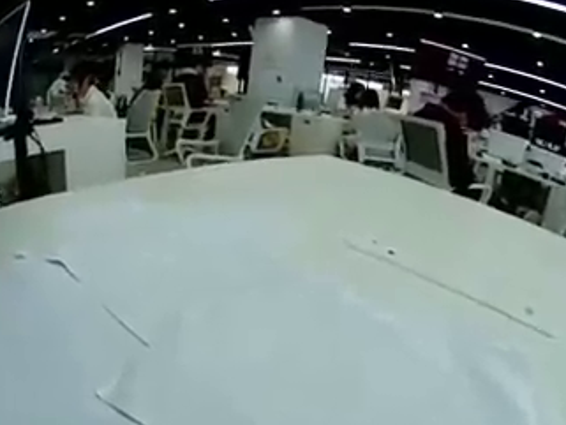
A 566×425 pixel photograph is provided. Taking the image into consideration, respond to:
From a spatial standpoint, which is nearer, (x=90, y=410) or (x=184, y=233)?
(x=90, y=410)

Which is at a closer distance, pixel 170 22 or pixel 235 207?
pixel 235 207

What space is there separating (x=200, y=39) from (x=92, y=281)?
18.449 feet

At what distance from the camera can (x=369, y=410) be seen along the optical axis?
213 millimetres

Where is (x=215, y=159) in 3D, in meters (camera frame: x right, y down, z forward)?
(-0.358, -0.292, 1.977)

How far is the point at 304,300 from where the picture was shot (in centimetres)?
33.6

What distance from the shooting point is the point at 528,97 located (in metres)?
4.76

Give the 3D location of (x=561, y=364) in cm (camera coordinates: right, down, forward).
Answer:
(27.9, 13.5, 26.9)

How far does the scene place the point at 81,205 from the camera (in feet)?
1.75

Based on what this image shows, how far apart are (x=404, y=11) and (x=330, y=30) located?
1.18 m

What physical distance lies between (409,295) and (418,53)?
279.4 cm

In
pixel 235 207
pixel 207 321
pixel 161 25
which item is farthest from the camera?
pixel 161 25

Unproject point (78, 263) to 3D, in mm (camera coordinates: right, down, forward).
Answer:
(-221, 47, 356)

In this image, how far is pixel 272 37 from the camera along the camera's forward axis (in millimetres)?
4983

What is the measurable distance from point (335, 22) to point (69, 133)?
4.62m

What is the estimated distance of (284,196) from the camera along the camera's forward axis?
0.67m

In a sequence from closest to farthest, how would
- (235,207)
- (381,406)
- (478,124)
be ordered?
(381,406), (235,207), (478,124)

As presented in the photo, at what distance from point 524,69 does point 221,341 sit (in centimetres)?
629.0

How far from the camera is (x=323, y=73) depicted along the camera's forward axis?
5.07 m

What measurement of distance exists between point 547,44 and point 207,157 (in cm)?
552.5

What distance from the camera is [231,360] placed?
0.25 meters

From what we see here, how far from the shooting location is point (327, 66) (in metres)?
5.19

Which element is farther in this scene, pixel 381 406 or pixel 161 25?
pixel 161 25
